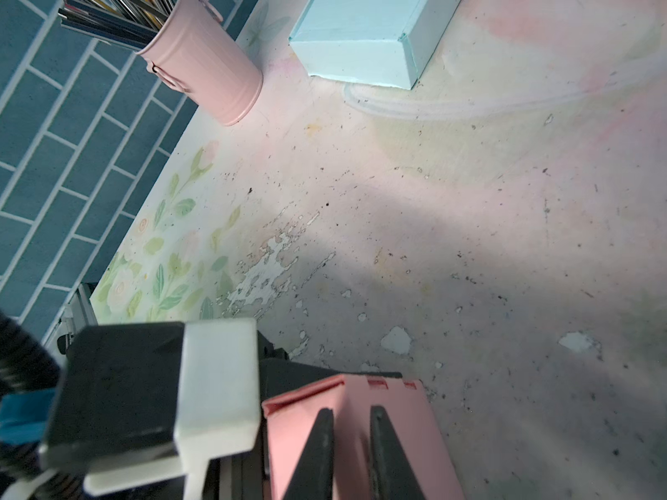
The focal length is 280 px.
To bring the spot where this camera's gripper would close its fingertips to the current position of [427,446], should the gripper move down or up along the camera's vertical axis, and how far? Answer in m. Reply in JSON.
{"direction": "down", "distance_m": 0.038}

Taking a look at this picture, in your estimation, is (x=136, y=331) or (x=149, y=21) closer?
(x=136, y=331)

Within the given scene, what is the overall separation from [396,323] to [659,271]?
0.469ft

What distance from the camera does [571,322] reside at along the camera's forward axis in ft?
0.482

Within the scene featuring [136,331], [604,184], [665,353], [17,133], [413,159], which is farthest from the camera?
[17,133]

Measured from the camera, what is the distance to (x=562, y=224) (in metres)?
0.164

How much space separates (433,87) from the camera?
247 mm

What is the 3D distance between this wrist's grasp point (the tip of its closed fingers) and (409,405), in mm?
61

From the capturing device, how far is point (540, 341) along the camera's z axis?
0.497 feet

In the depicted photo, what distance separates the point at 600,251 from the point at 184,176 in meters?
0.486

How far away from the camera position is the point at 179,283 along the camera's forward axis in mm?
365

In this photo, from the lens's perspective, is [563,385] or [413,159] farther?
[413,159]

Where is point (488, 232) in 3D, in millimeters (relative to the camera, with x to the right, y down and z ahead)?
(105, -11, 185)

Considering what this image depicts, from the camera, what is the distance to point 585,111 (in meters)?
0.177

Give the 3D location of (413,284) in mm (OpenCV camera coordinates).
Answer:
(59, 24, 201)

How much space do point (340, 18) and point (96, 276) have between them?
0.571m

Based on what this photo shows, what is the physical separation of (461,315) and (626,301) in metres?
0.082

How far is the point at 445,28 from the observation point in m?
0.256

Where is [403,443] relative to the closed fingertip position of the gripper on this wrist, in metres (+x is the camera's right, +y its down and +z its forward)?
(0.026, 0.025, 0.026)

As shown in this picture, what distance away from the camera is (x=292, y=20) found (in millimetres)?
418

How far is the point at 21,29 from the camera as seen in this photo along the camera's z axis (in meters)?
0.391

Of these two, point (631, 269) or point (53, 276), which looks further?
point (53, 276)

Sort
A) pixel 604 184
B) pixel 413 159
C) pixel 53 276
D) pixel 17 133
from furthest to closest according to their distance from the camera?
pixel 53 276 → pixel 17 133 → pixel 413 159 → pixel 604 184

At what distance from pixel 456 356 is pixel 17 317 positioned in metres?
0.676

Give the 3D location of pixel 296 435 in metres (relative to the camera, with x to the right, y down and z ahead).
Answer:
(-0.014, 0.068, 0.108)

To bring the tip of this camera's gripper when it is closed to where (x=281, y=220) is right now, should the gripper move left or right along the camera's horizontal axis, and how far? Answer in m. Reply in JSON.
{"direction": "left", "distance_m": 0.057}

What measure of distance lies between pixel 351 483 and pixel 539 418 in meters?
0.122
